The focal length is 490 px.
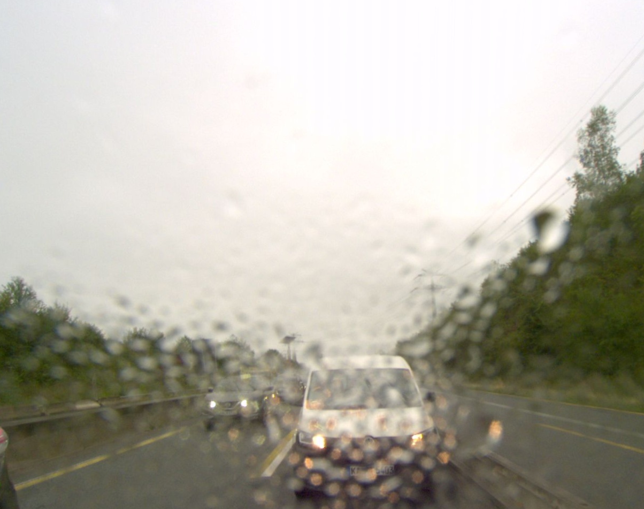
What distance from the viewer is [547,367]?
29572 mm

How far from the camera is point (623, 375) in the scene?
68.8 ft

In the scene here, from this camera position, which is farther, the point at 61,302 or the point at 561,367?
the point at 61,302

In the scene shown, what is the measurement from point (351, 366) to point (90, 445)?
24.7ft

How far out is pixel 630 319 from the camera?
72.4 ft

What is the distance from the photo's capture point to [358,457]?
15.9ft

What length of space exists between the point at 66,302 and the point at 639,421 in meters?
61.1

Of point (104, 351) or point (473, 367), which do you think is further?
point (104, 351)

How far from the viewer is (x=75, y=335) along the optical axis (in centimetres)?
5950

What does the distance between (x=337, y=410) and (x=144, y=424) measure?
9.22m

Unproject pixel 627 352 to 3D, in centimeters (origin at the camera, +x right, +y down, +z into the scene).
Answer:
(1504, 472, 2269)

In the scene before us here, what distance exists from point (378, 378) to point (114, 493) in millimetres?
4255

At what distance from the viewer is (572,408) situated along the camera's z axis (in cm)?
1680

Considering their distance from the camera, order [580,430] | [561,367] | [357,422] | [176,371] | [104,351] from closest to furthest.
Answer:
[357,422] < [580,430] < [561,367] < [104,351] < [176,371]

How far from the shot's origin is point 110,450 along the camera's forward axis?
1118 centimetres

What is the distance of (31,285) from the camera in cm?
5300

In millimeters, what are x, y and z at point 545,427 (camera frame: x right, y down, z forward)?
(6008, 4541, 12033)

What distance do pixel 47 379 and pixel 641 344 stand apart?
53243 mm

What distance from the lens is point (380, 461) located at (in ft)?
15.5

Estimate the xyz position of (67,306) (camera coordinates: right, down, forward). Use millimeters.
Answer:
(-29562, 6455, 58882)

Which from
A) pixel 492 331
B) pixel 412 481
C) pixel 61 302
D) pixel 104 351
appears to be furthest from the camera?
pixel 104 351

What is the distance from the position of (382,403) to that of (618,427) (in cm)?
797

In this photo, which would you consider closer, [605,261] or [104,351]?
[605,261]
